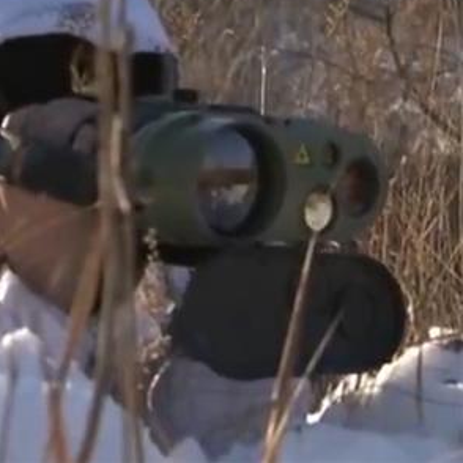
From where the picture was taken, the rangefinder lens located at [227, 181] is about 190 cm away.
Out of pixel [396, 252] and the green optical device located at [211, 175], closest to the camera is the green optical device located at [211, 175].
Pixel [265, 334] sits 193 cm from the camera.
